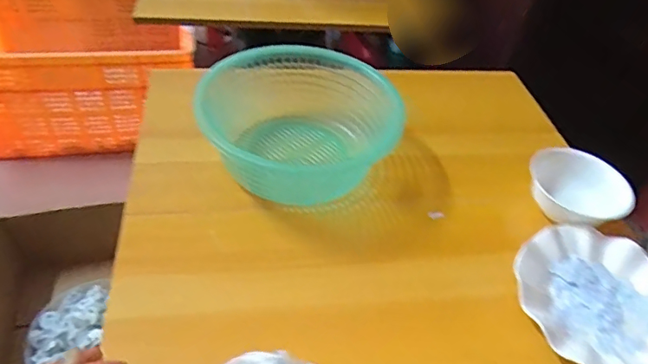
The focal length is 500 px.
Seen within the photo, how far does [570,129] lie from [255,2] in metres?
0.732

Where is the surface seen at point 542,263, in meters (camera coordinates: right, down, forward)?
(0.238, 0.088, 0.539)

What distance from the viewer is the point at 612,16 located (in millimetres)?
971

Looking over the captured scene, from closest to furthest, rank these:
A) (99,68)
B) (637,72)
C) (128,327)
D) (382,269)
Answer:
(128,327) < (382,269) < (637,72) < (99,68)

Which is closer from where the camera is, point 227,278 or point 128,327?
point 128,327

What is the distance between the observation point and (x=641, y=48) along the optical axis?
1014mm

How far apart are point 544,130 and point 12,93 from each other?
116.9 cm

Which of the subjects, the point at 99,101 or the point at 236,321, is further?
the point at 99,101

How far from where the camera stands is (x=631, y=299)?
528 mm

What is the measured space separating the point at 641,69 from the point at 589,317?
761mm

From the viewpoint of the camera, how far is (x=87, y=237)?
1.065 metres

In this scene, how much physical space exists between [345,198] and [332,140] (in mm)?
97

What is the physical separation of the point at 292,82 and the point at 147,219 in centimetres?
27.1

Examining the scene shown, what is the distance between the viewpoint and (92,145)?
1.367m

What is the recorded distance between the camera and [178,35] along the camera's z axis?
116.6cm

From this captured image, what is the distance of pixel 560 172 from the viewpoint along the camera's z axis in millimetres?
614

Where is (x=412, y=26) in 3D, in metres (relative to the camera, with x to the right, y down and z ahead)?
(0.224, -0.392, 1.251)

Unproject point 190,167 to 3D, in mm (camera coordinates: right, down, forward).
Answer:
(-170, -18, 628)

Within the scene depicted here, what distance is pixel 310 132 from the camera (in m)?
0.687

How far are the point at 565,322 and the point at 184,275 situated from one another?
0.392m

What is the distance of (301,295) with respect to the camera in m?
0.524

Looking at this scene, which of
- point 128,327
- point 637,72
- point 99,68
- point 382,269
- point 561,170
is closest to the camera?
point 128,327

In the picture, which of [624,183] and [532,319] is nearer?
[532,319]
